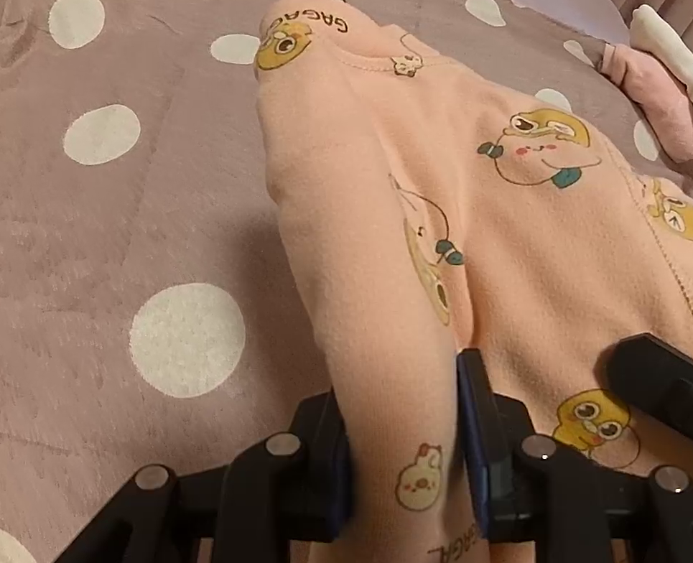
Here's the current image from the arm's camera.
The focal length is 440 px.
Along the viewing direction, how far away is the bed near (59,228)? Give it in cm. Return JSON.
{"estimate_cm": 23.7}

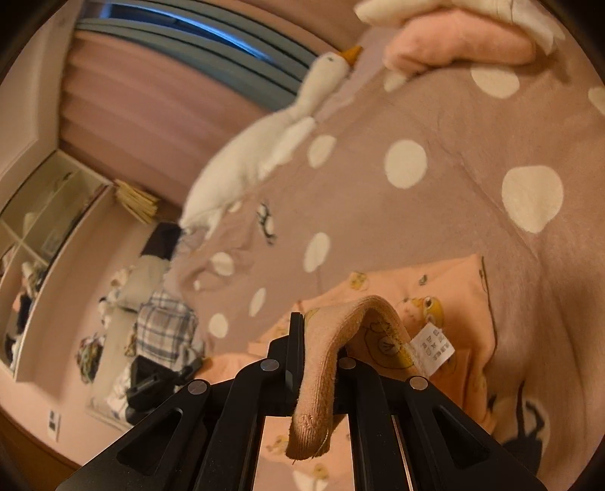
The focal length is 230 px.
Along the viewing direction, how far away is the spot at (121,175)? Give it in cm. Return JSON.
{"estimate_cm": 113.9}

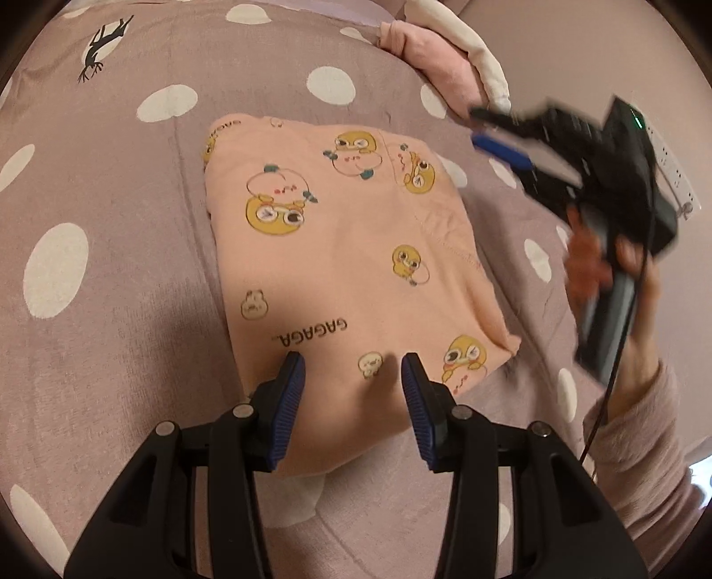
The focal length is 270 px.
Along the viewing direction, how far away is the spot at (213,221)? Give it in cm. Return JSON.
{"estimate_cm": 13.6}

